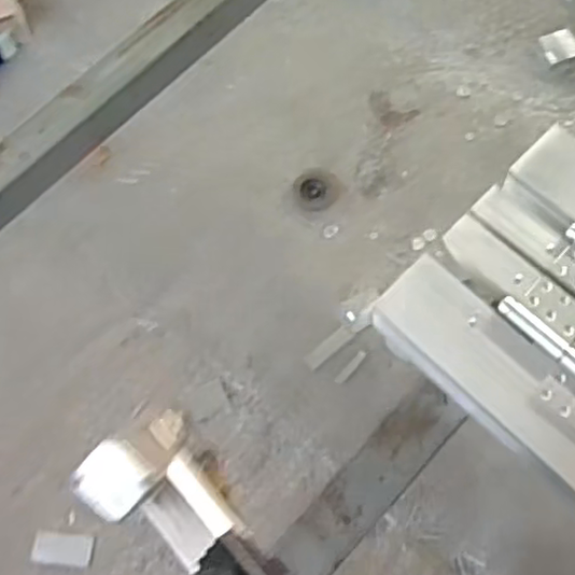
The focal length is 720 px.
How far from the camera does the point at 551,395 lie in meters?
0.852

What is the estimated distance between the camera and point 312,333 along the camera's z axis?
4.781ft

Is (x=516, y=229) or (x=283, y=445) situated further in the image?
(x=283, y=445)

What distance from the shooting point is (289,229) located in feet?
5.087

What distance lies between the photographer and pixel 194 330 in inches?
58.91

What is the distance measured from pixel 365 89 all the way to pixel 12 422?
41.17 inches

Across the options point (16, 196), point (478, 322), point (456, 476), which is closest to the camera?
point (478, 322)

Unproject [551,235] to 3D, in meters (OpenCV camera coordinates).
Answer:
(0.347, -0.068, 0.920)

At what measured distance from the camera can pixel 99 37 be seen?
1880 millimetres

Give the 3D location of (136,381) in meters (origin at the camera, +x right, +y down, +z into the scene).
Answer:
(-0.296, 0.183, 1.459)

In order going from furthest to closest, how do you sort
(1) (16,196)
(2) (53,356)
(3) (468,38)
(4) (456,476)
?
(3) (468,38) → (2) (53,356) → (4) (456,476) → (1) (16,196)

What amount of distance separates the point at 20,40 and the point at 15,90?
0.129 metres

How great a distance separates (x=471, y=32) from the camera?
5.669 feet

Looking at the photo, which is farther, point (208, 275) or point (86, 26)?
point (86, 26)

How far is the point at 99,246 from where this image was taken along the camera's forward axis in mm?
1579

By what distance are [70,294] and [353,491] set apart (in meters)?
0.846

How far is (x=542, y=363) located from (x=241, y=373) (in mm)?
707

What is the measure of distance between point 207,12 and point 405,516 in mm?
985

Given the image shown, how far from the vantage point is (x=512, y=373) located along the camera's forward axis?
87.7cm

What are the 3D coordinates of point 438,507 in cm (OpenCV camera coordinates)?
(27.7, 39.8, 132.9)

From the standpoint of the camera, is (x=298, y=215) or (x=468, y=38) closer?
(x=298, y=215)

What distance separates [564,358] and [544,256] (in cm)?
13.2

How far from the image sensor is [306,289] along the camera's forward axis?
1496 millimetres
